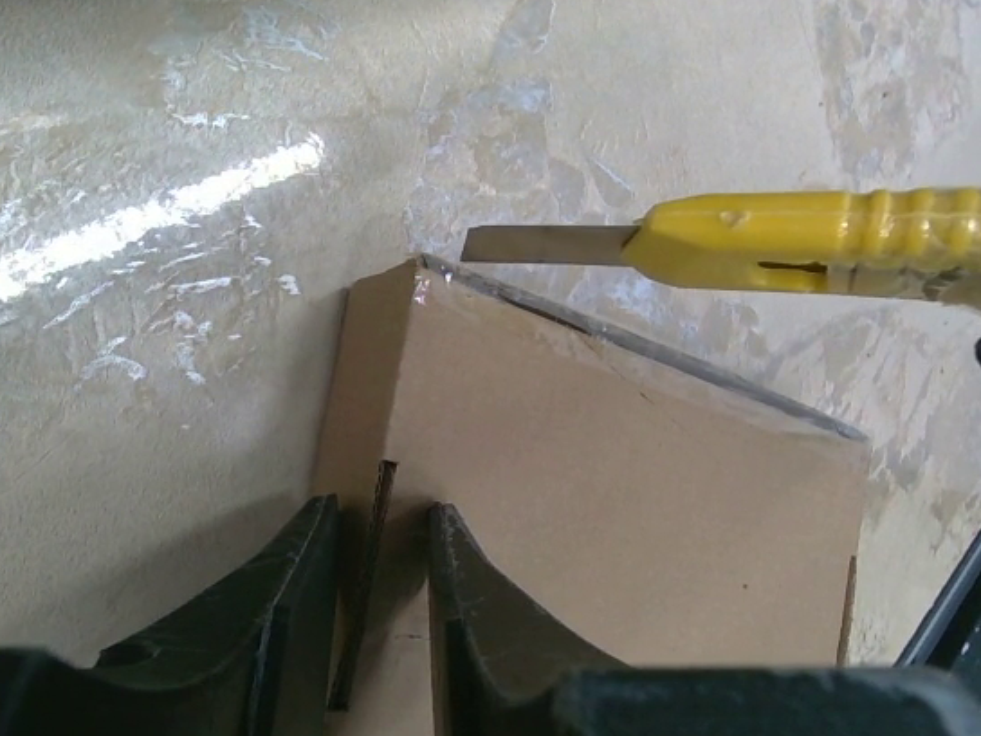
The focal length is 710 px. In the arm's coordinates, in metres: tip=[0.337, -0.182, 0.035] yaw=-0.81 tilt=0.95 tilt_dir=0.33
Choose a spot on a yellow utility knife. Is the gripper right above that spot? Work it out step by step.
Yellow utility knife: pixel (911, 242)
Going straight down, the gripper lands at: (382, 516)
Error right in the image ≈ 0.017 m
Error up in the image ≈ 0.043 m
Image right, in the arm's axes = (cos(yaw), sin(yaw)) = (cos(-0.81), sin(-0.81)) = (0.689, -0.724)
Image up, in the arm's axes = (-sin(yaw), cos(yaw)) = (0.724, 0.689)
Move = error right × image right + error up × image up = 0.017 × (0.689, -0.724) + 0.043 × (0.724, 0.689) = (0.043, 0.017) m
New position = tip + move = (0.337, -0.182) + (0.043, 0.017) = (0.380, -0.165) m
Distance to move = √(0.043² + 0.017²) = 0.046 m
Lined up (within 0.02 m)? 0.046 ≥ 0.02, so no
